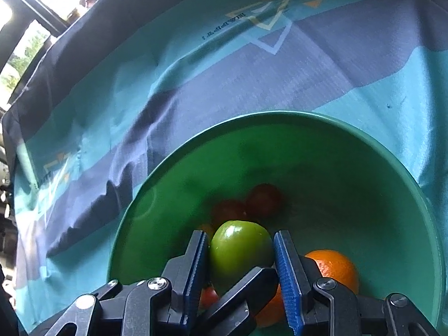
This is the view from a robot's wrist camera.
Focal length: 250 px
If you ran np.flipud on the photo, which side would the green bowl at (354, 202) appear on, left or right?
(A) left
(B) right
(B)

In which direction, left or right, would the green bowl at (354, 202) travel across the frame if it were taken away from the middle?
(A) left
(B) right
(B)

